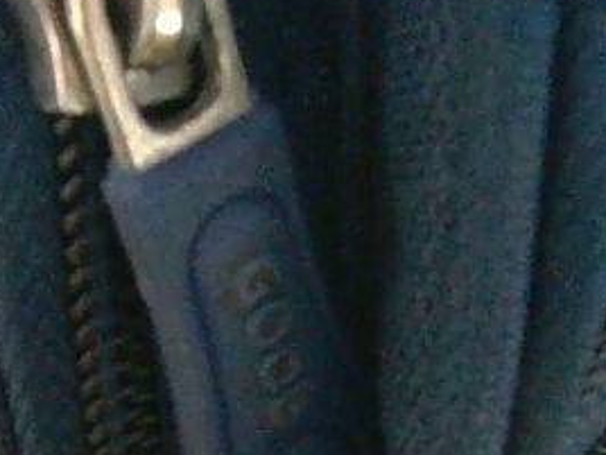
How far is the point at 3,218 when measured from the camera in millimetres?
59

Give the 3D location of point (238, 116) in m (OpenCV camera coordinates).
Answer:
(-0.004, -0.007, 0.058)

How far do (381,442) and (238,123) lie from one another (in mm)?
27

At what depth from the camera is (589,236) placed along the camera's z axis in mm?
63

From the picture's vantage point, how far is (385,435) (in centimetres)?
6.6

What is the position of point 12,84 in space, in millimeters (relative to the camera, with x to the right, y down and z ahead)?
(-19, -9, 56)

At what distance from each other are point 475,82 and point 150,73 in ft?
0.07

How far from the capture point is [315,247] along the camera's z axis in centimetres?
6.4

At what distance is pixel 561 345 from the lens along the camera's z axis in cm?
6.5

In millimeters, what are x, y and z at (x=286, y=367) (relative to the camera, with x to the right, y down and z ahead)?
(-1, 10, 63)

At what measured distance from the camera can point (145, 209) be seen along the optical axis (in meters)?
0.06

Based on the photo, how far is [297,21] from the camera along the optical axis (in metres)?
0.06

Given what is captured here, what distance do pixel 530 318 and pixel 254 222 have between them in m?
0.02

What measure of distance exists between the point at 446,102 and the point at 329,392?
0.02 m

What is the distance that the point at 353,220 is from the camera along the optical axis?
0.213ft

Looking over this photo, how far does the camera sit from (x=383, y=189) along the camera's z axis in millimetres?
63
